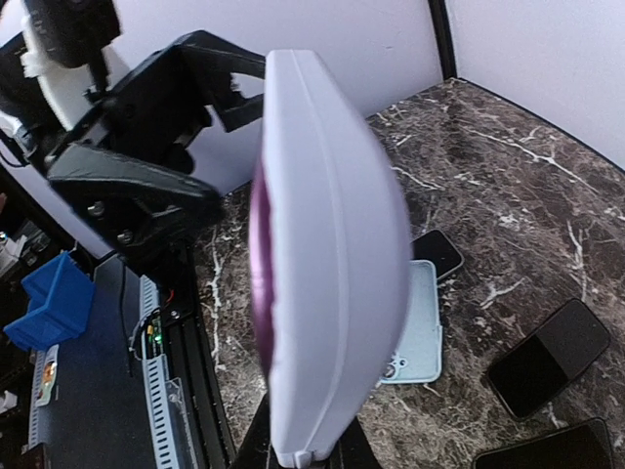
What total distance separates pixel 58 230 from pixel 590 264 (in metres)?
0.973

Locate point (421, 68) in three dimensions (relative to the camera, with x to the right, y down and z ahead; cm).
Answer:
(28.8, -40.7, 71.6)

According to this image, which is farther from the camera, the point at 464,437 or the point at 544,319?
the point at 544,319

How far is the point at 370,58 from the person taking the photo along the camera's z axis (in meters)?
0.662

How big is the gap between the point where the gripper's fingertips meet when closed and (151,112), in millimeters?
159

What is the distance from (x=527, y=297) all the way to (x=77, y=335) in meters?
0.787

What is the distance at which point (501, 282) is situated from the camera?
1.186ft

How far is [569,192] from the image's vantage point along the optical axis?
1.283ft

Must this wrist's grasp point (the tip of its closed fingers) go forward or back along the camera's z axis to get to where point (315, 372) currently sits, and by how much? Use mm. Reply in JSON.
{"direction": "back", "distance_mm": 49}

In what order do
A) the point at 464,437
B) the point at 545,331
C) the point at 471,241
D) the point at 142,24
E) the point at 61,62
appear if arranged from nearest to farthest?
the point at 61,62 → the point at 464,437 → the point at 545,331 → the point at 471,241 → the point at 142,24

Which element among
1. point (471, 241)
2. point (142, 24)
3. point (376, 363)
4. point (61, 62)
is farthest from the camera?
point (142, 24)

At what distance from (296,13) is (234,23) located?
0.402ft

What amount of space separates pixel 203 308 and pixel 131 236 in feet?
1.278

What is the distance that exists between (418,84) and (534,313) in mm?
627

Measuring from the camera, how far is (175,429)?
0.380m

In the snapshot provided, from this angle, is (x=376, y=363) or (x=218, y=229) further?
(x=218, y=229)

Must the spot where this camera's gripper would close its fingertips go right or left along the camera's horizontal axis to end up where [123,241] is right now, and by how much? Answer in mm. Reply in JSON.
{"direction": "left", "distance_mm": 85}

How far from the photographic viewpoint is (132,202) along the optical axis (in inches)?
5.52

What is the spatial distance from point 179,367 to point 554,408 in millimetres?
488

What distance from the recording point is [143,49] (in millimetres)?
496

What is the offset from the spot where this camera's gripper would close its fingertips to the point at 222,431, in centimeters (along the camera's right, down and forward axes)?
(-10.5, 19.9, 27.7)

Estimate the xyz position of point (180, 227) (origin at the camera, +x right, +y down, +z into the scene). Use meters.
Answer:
(-0.050, -0.003, 0.130)

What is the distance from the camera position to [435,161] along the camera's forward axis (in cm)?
53.4

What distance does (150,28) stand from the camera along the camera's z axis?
18.82 inches

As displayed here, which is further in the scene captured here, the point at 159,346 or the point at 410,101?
the point at 410,101

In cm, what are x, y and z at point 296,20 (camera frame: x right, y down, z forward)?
(-1.4, -42.1, 56.4)

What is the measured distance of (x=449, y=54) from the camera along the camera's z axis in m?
0.679
